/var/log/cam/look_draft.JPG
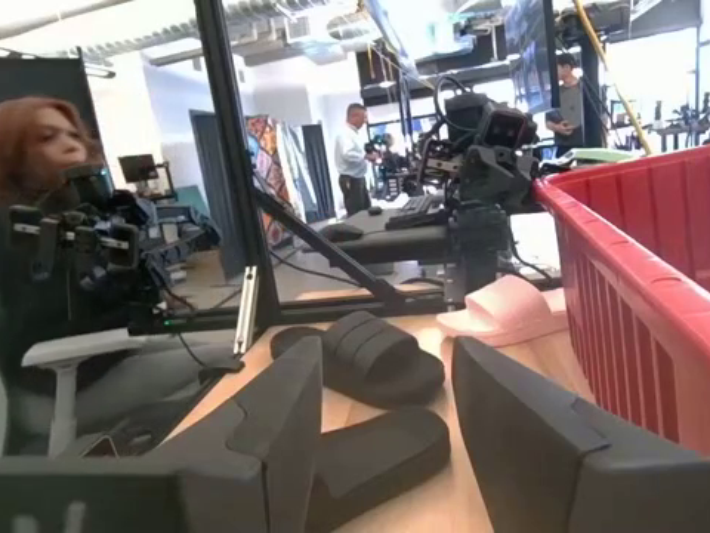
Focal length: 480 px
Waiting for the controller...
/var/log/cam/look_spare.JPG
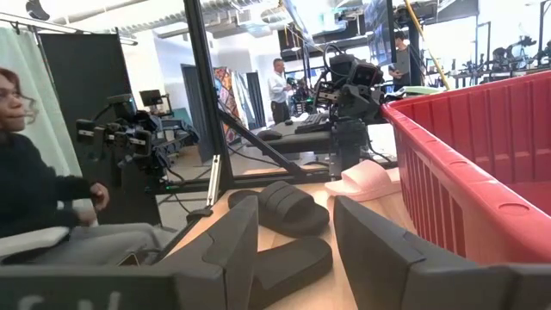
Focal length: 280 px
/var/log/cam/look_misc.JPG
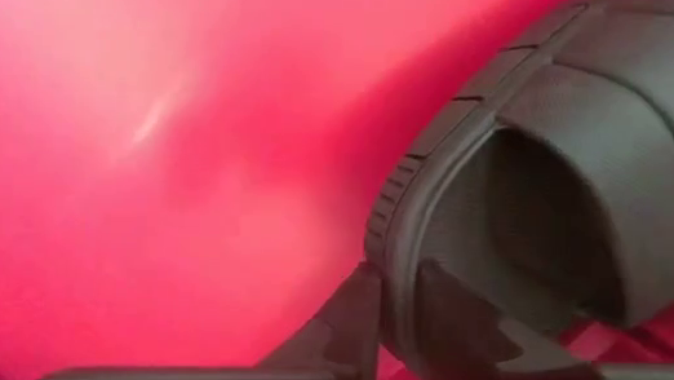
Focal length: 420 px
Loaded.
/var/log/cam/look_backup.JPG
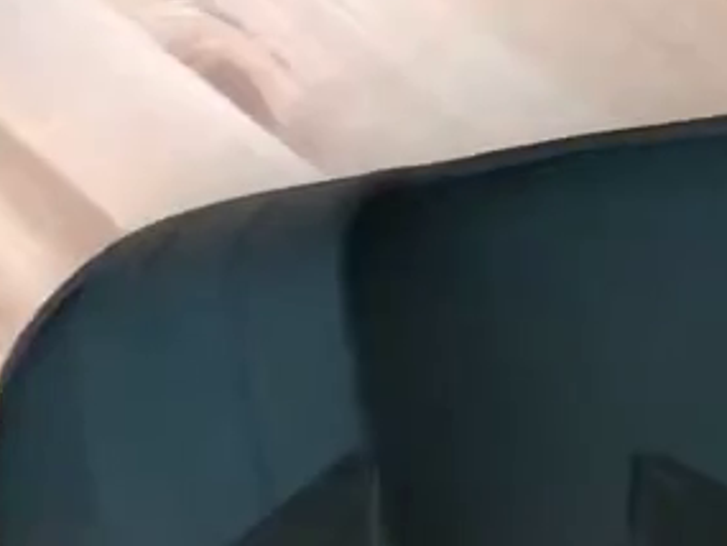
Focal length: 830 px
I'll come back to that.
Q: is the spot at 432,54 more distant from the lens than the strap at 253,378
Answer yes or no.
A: Yes.
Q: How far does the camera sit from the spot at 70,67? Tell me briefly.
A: That's 22 cm.
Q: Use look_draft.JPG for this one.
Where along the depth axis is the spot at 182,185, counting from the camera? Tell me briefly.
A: Somewhere near 459 cm.
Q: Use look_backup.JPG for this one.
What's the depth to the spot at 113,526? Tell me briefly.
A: It's 17 cm away.
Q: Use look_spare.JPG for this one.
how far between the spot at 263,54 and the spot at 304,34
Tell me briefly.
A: It comes to 85 cm.
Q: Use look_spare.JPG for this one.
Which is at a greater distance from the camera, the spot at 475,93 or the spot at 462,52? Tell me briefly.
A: The spot at 462,52 is deeper.
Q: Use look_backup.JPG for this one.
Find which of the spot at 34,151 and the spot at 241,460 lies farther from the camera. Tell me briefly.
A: The spot at 34,151 is further.
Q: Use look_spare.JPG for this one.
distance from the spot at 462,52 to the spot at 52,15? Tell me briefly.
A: Close to 598 cm.
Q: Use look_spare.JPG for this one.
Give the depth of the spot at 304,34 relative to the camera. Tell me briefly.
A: Close to 520 cm.
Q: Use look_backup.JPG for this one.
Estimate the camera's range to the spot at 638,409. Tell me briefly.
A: 16 cm or so.
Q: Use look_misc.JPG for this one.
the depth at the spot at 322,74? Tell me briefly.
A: I'd say 17 cm.
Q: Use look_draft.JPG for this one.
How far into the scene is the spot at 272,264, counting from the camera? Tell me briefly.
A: Around 83 cm.
